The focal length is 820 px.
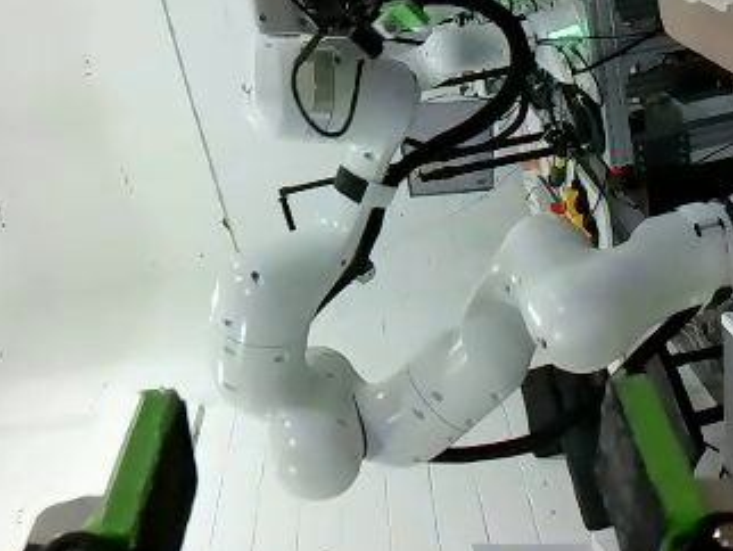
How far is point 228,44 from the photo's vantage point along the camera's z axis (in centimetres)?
436.0

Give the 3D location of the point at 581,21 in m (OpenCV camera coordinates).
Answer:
(0.532, -0.617, 1.918)

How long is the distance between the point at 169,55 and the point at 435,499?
8.996 feet

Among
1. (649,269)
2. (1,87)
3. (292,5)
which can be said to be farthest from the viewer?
(1,87)

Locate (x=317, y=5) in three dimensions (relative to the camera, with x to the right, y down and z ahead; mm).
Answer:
(-40, -218, 646)

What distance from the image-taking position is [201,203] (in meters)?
4.779

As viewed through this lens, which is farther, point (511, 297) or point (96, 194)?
point (96, 194)

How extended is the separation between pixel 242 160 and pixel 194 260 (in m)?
0.722

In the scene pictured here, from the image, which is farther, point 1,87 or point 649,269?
point 1,87

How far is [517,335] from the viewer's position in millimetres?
866

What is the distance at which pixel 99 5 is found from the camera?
165.27 inches

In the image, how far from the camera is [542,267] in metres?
0.849

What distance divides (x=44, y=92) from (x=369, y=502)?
2.899 meters

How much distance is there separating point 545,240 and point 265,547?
263.6 centimetres

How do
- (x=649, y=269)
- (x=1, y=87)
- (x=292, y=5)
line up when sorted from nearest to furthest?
(x=292, y=5) < (x=649, y=269) < (x=1, y=87)

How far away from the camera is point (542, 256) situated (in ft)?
2.839

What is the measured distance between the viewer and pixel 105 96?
443.9 centimetres

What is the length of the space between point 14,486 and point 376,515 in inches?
67.98

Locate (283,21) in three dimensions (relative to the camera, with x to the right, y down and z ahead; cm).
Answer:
(-7.0, -21.1, 66.3)

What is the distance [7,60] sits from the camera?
14.069ft

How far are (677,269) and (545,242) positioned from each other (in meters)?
0.147

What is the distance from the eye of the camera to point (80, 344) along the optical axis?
457.5 cm
